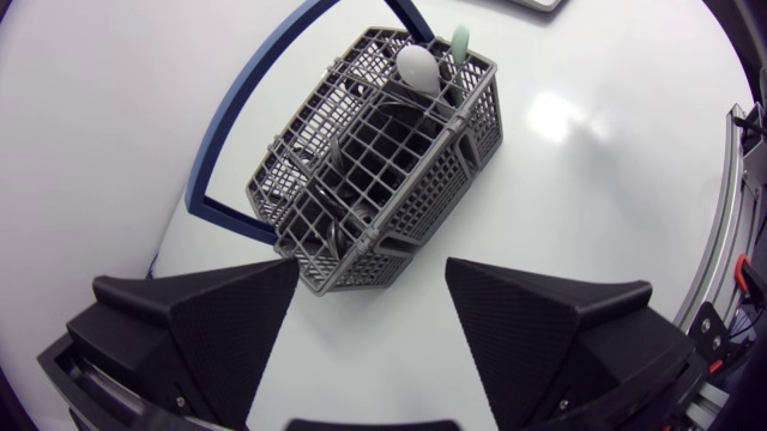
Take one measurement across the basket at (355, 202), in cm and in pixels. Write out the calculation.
Actual span: about 17.7 cm
Edges: (306, 102), (449, 212)
Span in the image = sqrt((449 - 306)^2 + (212 - 102)^2) = 180 px
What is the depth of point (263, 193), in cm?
24.5
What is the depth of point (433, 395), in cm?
22.5
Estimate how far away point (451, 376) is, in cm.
22.5
